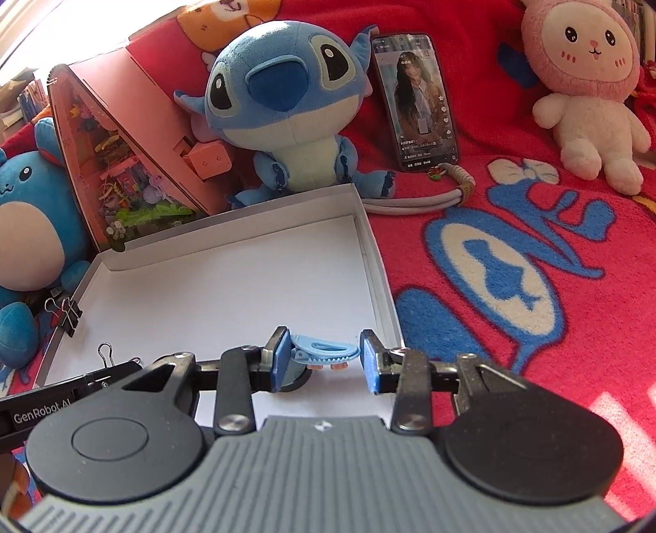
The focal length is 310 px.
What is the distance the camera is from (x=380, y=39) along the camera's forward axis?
0.270 meters

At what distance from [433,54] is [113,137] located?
0.359 meters

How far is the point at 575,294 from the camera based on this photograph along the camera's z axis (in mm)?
166

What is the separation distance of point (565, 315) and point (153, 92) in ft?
1.423

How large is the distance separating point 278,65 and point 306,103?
0.039 meters

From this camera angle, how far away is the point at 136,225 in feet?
0.960

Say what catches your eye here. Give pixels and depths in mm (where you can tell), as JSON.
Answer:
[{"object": "pink-hooded white rabbit plush", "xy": [586, 94]}, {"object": "lit screen", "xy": [417, 98], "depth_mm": 296}, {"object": "blue big-eyed alien plush", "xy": [279, 111], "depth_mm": 218}]

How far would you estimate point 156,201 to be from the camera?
0.917ft

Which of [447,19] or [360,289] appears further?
[447,19]

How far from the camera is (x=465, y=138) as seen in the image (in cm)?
32.0

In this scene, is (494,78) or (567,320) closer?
(567,320)

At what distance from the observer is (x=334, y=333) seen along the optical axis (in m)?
0.197

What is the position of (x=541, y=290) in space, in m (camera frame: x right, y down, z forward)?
(0.155, 0.021, 0.179)

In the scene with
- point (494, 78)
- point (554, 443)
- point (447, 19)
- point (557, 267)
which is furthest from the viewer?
point (494, 78)

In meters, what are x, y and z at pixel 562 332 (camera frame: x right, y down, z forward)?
(0.157, 0.047, 0.153)

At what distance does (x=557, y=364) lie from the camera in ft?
0.459

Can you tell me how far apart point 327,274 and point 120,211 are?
0.248 meters

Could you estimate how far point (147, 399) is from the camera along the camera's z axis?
2.29 inches
